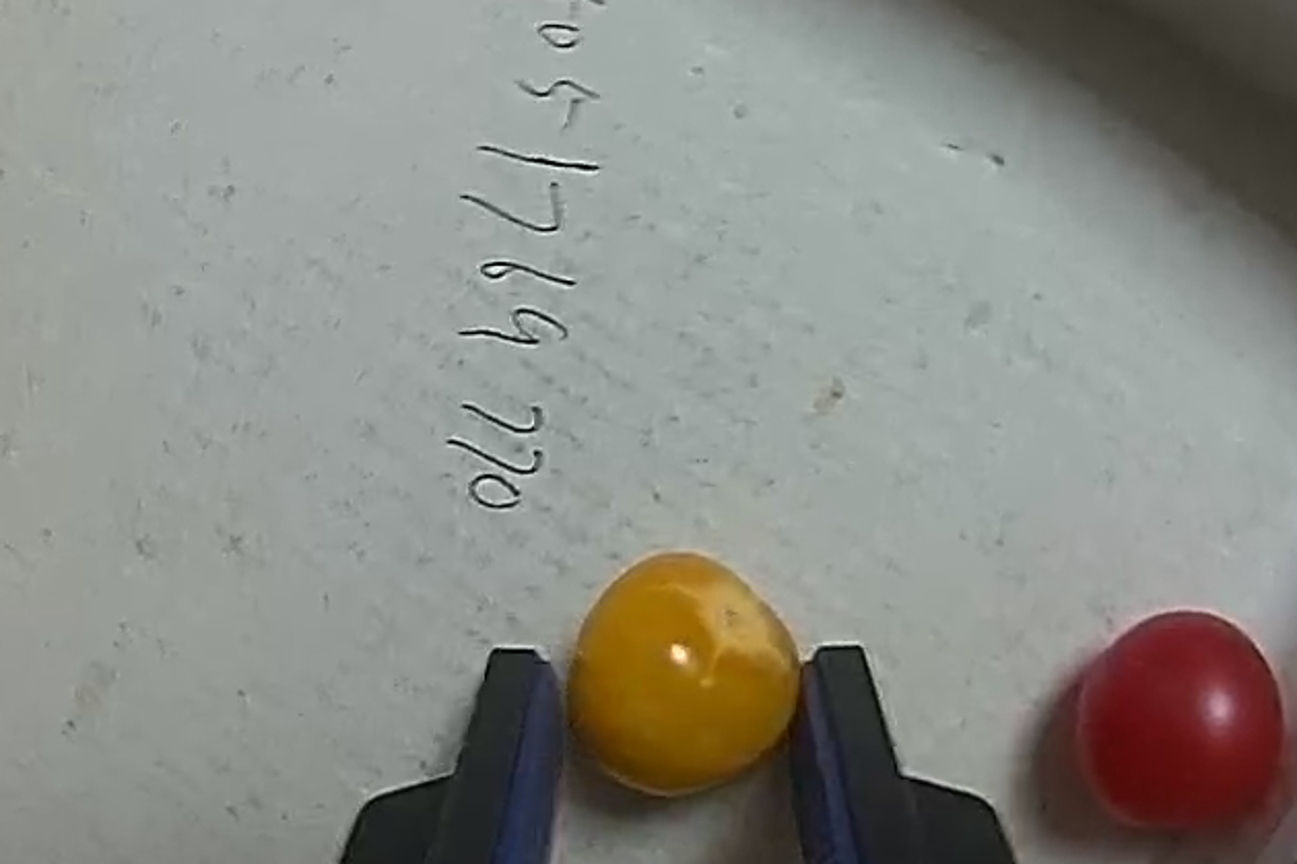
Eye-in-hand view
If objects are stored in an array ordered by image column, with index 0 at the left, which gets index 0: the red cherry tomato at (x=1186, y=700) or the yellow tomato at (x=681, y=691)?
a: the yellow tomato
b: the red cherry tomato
a
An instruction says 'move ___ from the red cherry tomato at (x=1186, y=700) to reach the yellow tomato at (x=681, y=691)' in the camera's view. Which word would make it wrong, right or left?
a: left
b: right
b
